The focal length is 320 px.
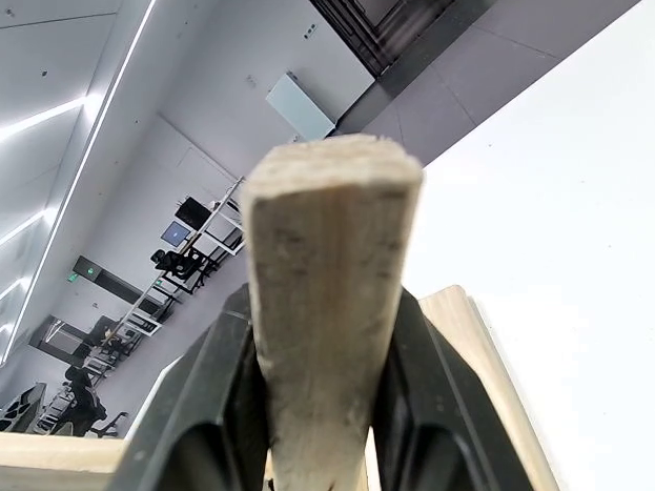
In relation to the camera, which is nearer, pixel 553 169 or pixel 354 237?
pixel 354 237

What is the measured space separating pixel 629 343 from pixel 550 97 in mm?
284

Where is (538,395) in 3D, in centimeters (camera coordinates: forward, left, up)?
(17.5, -11.7, -8.3)

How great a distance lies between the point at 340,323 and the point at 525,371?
0.615ft

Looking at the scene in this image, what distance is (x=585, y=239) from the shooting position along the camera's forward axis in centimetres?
21.5

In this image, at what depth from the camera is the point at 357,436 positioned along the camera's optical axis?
0.066m

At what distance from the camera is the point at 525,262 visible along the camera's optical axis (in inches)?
9.33

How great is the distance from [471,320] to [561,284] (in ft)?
0.195

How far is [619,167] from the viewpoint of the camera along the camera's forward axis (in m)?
0.231

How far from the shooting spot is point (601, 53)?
0.326 meters

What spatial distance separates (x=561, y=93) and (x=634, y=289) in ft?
0.810

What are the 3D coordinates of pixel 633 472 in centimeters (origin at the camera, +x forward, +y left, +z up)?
(12.9, -13.0, -9.7)

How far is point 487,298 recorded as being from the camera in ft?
0.790

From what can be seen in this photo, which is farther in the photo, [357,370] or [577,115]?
[577,115]

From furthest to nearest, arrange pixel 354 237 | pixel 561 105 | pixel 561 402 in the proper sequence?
pixel 561 105, pixel 561 402, pixel 354 237

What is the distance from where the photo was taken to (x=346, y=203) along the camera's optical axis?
0.047m

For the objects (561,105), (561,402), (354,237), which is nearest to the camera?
(354,237)

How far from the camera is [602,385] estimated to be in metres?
0.157

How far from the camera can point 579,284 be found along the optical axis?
19.8 centimetres

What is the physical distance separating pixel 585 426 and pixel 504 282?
10.7cm

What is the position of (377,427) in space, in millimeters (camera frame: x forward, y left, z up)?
(62, -10, -36)

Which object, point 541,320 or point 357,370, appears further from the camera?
point 541,320
